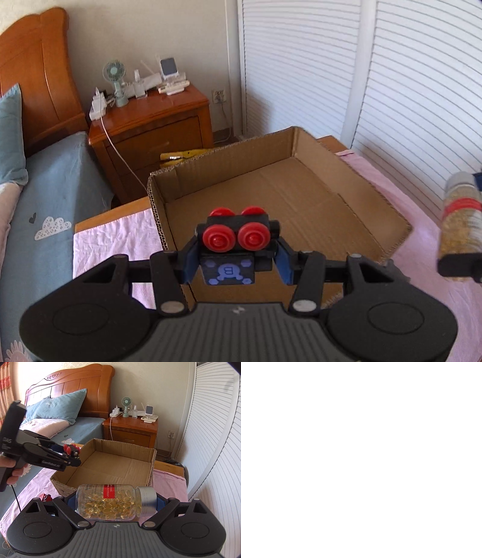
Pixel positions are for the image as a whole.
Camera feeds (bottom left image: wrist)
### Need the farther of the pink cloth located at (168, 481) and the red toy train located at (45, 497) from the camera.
the pink cloth

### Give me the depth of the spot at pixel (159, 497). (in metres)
0.108 metres

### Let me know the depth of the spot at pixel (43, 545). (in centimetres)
3.4 centimetres

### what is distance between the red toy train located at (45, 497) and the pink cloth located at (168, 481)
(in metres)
0.400 metres

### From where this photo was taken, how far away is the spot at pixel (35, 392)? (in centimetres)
114.5 centimetres

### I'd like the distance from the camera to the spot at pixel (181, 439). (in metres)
1.129 metres

